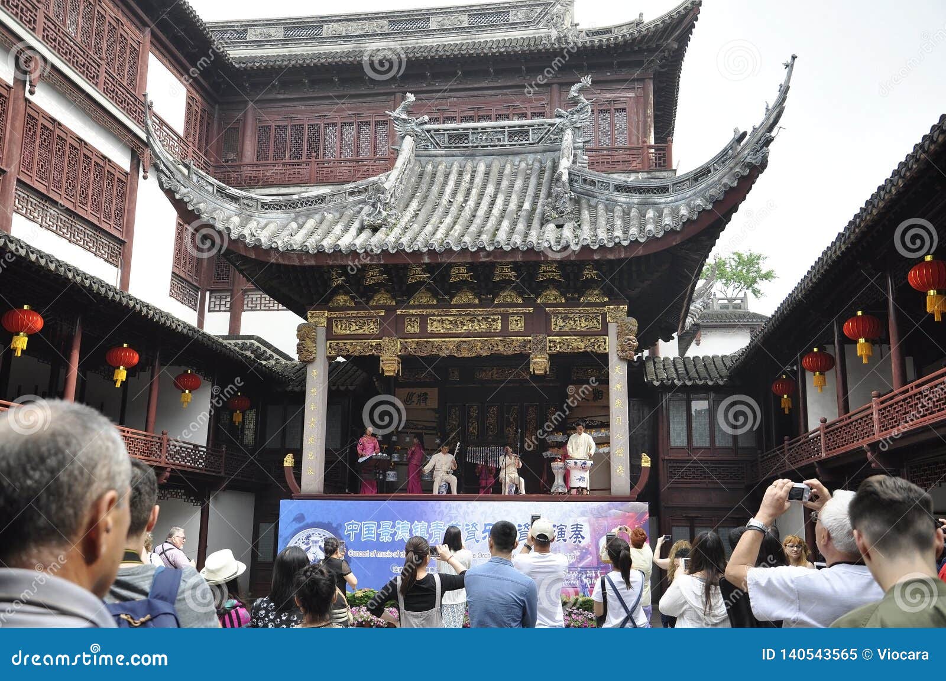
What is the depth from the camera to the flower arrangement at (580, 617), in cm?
846.9
